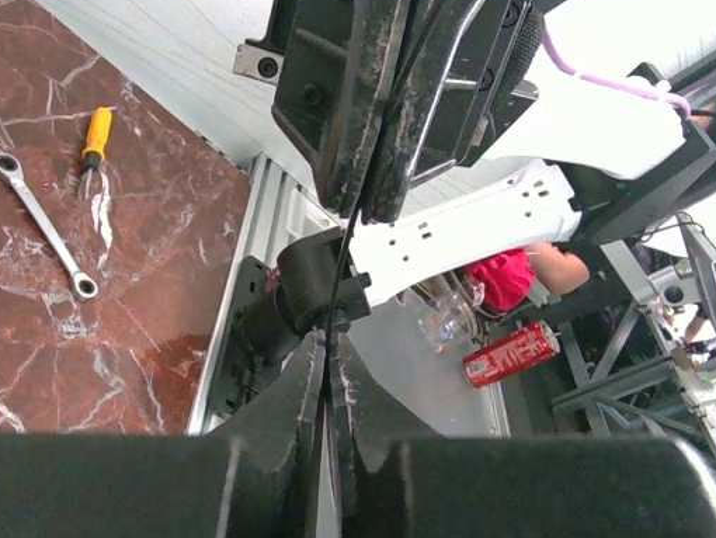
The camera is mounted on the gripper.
Compare the depth of the spot at pixel (437, 191) and the spot at pixel (169, 35). Which is farther?
That would be the spot at pixel (437, 191).

Hey, which is nearer the camera, the spot at pixel (629, 160) or the spot at pixel (242, 14)?
The spot at pixel (629, 160) is in front.

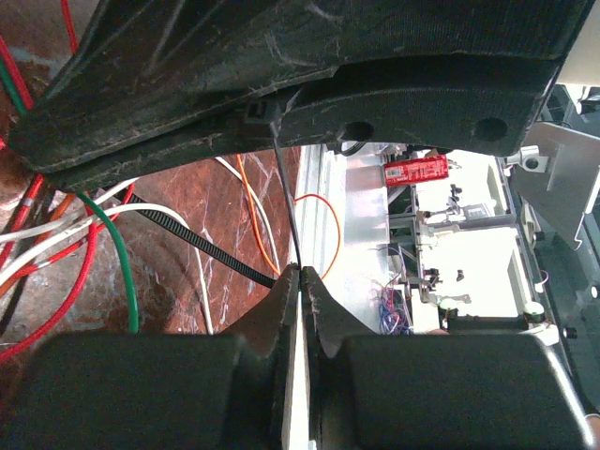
Compare the depth of the spot at pixel (83, 62) and the spot at pixel (288, 14). Which is farther?
That would be the spot at pixel (83, 62).

Hey, which is nearer the camera, the spot at pixel (583, 185) or the spot at pixel (444, 52)?
The spot at pixel (444, 52) is in front.

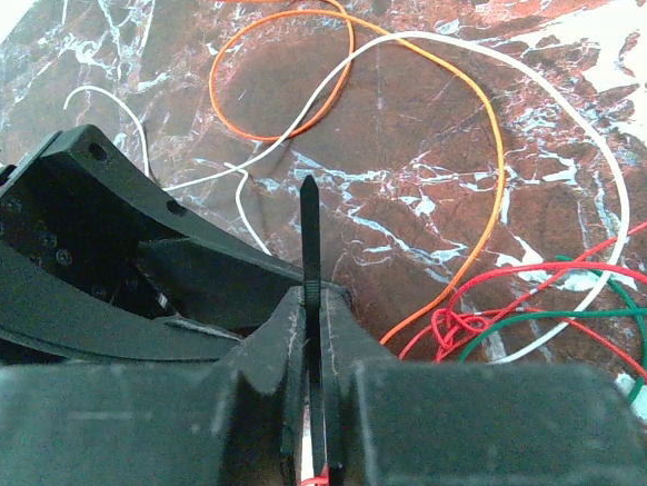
Compare the depth of the spot at pixel (387, 51) and the spot at pixel (231, 472). Which is farther?
That would be the spot at pixel (387, 51).

Hey, which is nearer the camera, the spot at pixel (633, 320) or the spot at pixel (550, 124)?
The spot at pixel (633, 320) is in front.

